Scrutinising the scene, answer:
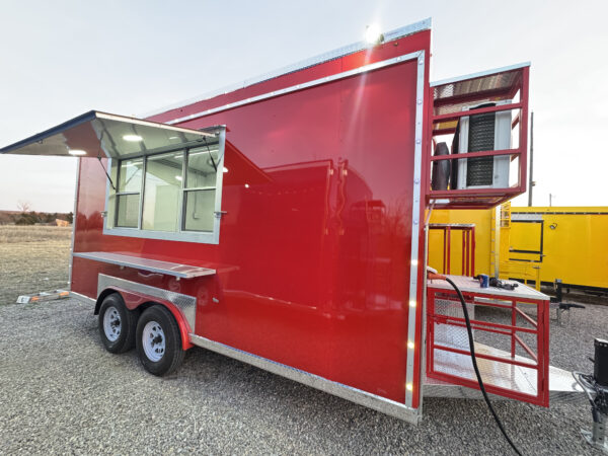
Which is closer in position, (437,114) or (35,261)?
(437,114)

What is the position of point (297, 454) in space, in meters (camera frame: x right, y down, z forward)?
(-0.05, 1.76, 2.06)

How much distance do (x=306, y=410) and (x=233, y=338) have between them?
988mm

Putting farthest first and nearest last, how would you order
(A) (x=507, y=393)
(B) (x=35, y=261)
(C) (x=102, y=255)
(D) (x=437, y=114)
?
(B) (x=35, y=261), (C) (x=102, y=255), (D) (x=437, y=114), (A) (x=507, y=393)

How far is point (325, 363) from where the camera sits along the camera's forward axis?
217 centimetres

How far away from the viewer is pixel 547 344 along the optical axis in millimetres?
1913

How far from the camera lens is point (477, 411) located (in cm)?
261

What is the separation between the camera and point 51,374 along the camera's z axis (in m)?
3.08

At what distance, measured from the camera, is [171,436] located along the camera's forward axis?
87.5 inches

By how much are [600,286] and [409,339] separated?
8.58 meters

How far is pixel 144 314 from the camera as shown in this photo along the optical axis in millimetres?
3238

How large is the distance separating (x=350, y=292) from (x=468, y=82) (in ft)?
5.89

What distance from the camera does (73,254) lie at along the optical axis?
170 inches

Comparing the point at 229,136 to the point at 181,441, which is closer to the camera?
the point at 181,441

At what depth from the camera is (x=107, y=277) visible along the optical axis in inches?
148

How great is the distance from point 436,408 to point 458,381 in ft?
2.60

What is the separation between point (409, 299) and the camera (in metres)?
1.90

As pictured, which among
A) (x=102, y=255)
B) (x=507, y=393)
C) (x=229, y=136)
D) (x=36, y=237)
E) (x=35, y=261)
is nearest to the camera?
(x=507, y=393)

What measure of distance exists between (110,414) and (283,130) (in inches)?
121

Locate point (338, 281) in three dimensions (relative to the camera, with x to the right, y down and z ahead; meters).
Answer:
(0.28, 0.43, 2.14)

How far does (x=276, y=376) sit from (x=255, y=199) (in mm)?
2114

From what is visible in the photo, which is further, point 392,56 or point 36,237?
point 36,237

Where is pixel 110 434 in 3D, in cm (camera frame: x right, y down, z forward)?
(-162, 173, 223)
